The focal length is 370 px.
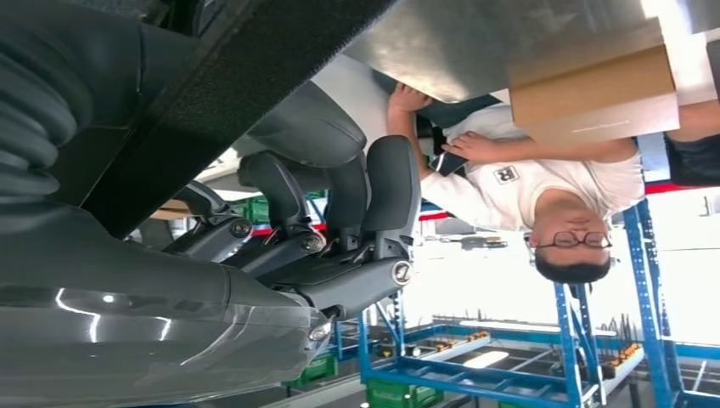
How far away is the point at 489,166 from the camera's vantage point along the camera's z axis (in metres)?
0.990

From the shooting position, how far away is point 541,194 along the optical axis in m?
0.924

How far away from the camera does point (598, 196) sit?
2.852 feet

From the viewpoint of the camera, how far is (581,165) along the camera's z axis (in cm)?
88.5

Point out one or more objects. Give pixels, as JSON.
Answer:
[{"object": "dark phone", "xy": [448, 161]}, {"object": "white shirt", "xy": [543, 182]}]

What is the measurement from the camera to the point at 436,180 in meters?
1.010

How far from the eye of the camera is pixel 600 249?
80.0 cm
